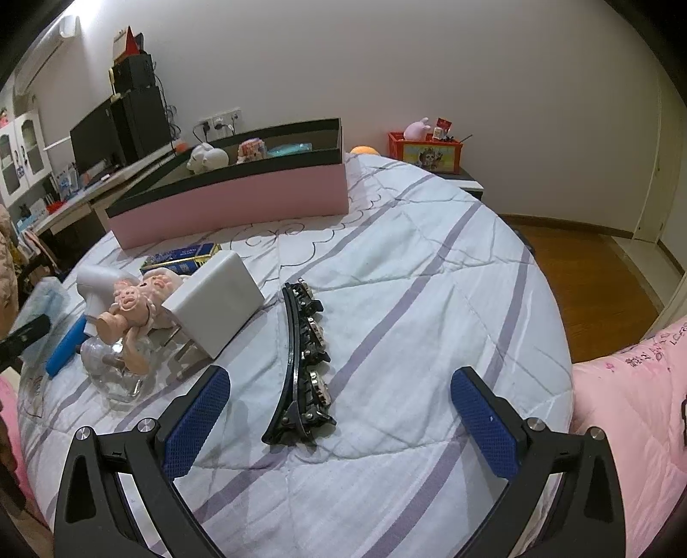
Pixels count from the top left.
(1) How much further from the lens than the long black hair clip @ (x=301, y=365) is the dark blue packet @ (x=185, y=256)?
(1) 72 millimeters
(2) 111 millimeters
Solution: 1
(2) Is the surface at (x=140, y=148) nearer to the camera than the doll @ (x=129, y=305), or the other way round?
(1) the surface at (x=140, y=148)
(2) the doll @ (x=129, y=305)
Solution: 2
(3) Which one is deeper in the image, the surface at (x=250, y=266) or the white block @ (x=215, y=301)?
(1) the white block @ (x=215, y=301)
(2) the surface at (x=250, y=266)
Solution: 2
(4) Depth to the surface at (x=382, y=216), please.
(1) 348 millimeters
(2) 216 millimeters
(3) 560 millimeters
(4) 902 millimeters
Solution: 2
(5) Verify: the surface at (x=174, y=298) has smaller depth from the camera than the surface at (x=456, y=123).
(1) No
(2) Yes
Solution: 2
